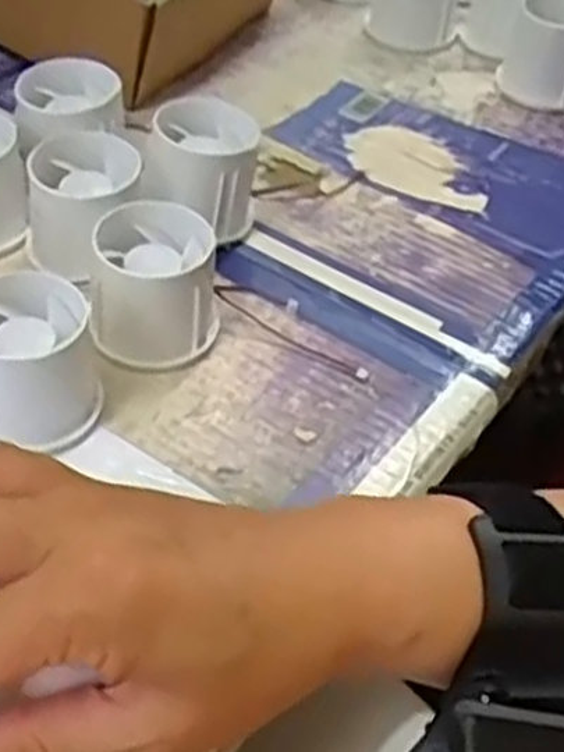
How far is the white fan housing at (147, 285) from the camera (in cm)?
44.6
